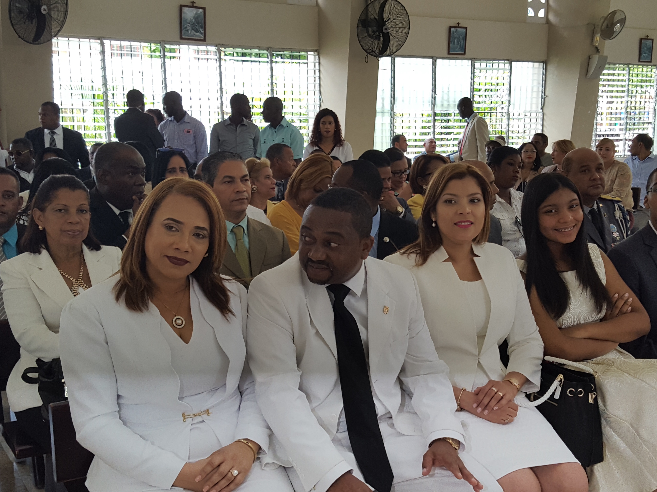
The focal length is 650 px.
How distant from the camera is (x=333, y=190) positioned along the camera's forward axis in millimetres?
2080

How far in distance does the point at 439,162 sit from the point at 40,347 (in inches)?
108

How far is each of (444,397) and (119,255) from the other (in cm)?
150

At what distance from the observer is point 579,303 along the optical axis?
2.60 meters

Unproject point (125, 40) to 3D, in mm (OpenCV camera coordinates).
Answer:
(-2856, -2907, 9327)

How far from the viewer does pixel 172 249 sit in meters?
1.91

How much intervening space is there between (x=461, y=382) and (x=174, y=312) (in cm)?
105

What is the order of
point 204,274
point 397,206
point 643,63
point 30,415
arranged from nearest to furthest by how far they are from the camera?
point 204,274, point 30,415, point 397,206, point 643,63

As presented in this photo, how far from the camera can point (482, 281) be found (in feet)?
8.01

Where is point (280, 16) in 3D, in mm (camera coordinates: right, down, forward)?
(-745, -3585, 10205)

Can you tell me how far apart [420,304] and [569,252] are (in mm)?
880

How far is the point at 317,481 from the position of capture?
1807 millimetres

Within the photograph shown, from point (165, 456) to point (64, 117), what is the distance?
8.37 meters

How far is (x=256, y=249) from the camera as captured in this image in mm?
2891

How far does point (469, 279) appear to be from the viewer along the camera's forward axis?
97.2 inches

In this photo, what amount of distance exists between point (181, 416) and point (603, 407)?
149 centimetres

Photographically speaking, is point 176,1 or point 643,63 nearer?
point 176,1

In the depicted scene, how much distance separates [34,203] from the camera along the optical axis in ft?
8.74

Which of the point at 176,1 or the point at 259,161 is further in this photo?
the point at 176,1

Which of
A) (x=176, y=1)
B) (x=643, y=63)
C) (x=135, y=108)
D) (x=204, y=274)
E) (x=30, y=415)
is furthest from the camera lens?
(x=643, y=63)

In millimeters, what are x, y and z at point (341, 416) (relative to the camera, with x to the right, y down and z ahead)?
(43, 539, 2053)

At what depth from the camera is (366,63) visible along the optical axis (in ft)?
32.9

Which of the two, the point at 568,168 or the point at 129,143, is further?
the point at 129,143
